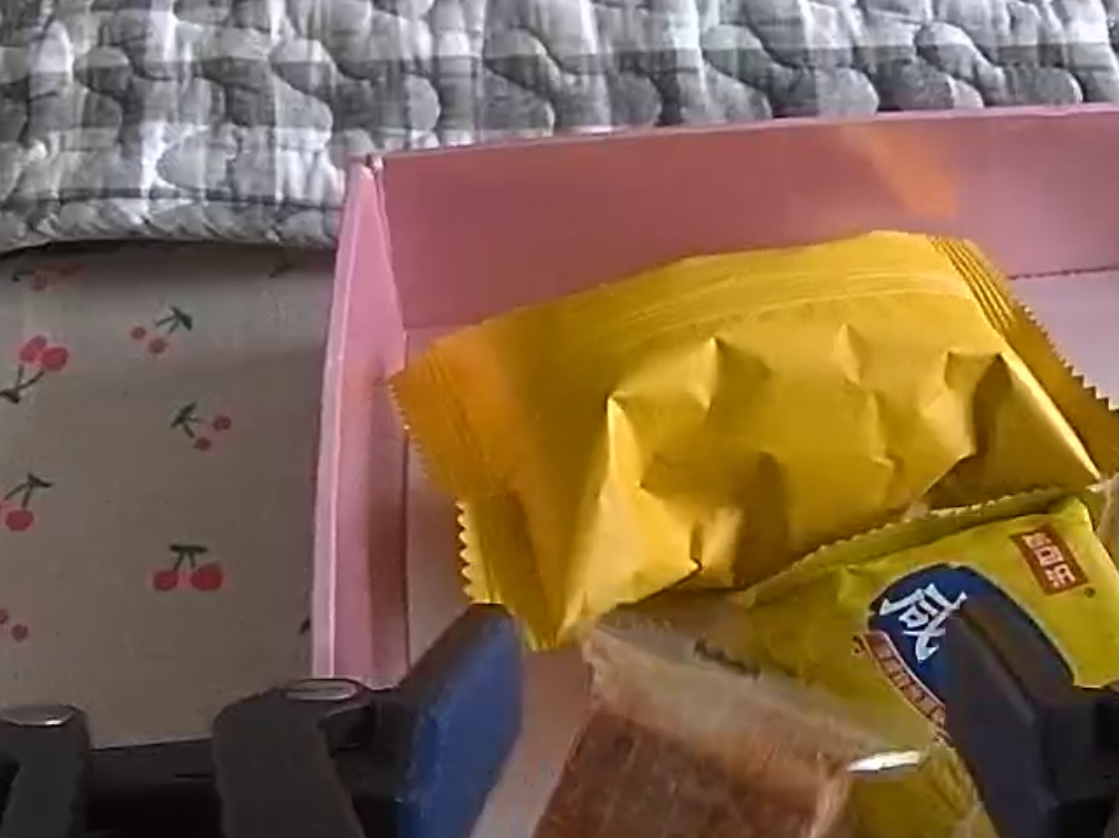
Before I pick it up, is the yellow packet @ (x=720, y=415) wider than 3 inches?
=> No
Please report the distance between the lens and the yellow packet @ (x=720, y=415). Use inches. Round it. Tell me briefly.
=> About 8 inches.
